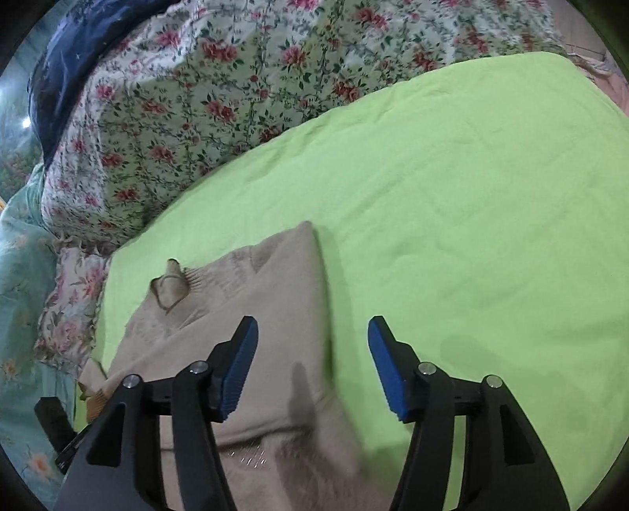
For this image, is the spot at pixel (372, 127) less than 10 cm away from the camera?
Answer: no
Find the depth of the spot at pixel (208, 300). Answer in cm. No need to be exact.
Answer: approx. 27 cm
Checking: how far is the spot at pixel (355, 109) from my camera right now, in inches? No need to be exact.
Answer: approx. 12 in
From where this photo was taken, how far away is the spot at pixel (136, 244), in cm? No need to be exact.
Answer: approx. 46 cm
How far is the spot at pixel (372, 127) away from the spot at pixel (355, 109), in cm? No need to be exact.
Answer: approx. 6 cm
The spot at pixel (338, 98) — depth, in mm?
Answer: approx. 319 mm
